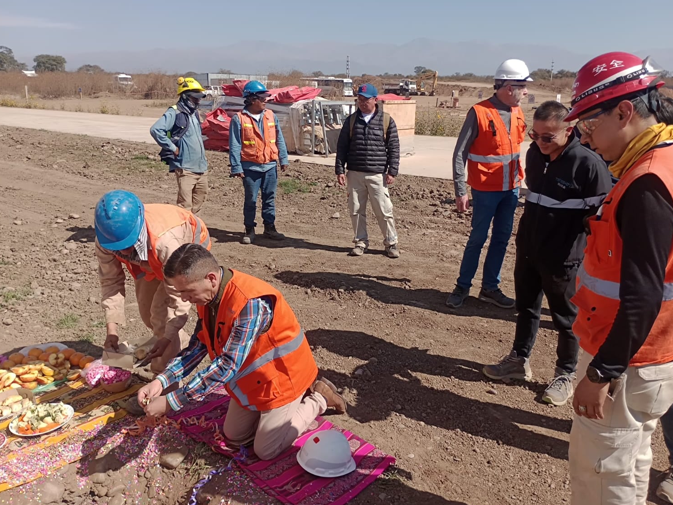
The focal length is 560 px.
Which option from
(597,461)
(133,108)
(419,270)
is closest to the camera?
(597,461)

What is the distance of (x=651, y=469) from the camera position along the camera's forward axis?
3240 mm

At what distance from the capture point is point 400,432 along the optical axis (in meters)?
3.62

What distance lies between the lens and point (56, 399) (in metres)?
3.90

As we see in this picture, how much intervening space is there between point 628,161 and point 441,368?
9.07ft

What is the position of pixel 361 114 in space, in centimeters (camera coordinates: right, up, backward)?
(30, 165, -672)

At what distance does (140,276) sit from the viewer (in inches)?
157

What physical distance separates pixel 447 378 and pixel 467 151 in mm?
2111

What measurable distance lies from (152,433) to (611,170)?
2965mm

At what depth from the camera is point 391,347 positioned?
15.6 feet

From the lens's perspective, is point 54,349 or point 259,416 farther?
point 54,349

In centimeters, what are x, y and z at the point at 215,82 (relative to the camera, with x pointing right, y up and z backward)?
(-503, 706, -2340)

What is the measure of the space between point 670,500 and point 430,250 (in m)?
4.45

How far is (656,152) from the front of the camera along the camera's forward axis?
1.86 m

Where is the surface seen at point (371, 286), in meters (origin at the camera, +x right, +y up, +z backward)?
(0.38, -0.36, -6.07)

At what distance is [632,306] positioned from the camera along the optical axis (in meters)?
1.83

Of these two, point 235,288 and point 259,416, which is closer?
point 235,288

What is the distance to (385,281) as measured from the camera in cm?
620

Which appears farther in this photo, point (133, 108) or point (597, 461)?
point (133, 108)

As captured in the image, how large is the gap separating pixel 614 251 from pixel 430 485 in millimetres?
1814

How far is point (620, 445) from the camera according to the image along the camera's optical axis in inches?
81.3

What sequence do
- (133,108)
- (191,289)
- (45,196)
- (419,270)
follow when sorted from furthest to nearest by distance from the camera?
1. (133,108)
2. (45,196)
3. (419,270)
4. (191,289)

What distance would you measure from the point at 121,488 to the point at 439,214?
6214 millimetres
